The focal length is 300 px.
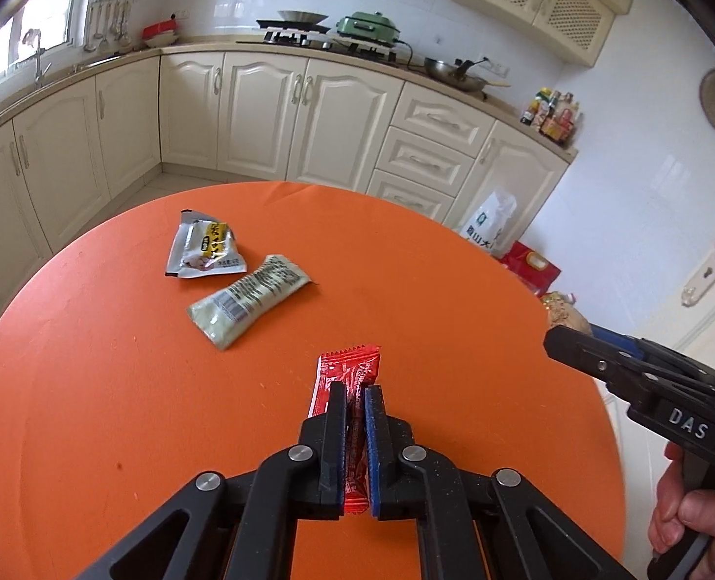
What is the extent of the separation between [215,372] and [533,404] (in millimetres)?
224

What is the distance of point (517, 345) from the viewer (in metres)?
0.240

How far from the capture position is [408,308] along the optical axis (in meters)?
0.233

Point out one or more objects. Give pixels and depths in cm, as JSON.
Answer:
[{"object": "pale green wrapper", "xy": [249, 299], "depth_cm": 19.1}, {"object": "silver-and-yellow wrapper", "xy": [205, 250], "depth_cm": 20.9}, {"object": "round orange table", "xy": [107, 415], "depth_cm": 11.8}, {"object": "red wrapper", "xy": [350, 372], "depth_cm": 13.7}]

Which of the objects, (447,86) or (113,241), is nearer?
(113,241)

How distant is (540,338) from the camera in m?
0.256

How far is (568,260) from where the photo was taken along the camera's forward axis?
1.023 m

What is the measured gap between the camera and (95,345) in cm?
14.0

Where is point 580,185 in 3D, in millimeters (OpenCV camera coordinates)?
(931, -459, 1003)

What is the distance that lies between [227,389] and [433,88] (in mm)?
1273

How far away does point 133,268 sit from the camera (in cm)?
18.6

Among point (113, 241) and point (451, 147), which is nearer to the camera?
point (113, 241)

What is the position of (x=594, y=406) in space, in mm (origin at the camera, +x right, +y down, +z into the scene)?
(226, 105, 216)

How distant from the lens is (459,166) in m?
1.237

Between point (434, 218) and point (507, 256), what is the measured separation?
0.456 meters

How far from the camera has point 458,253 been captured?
30.6 centimetres

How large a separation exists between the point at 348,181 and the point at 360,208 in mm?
1161
